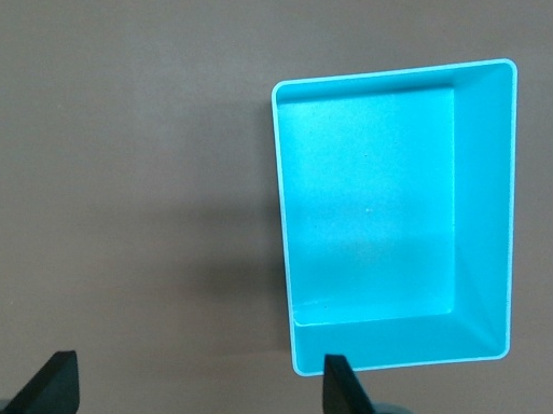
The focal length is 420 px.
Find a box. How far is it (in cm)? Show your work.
Location: (482, 199)
Edges: (282, 227), (513, 209)
Size in pixels = sqrt((513 - 282)^2 + (227 - 209)^2) = 232 px
Physical size ≈ 25.2 cm
Depth = focal length * physical size / size in pixels = 420 * 25.2 / 232 = 45.6 cm
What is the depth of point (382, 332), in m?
0.527
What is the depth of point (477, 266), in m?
0.494
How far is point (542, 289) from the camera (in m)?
0.546
